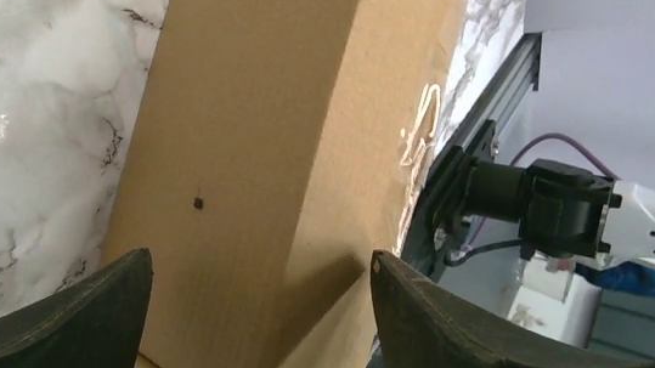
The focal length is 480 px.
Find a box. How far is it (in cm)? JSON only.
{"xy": [309, 11], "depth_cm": 14.1}
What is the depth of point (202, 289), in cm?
14.7
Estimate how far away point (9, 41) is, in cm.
14.7
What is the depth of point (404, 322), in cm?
11.2
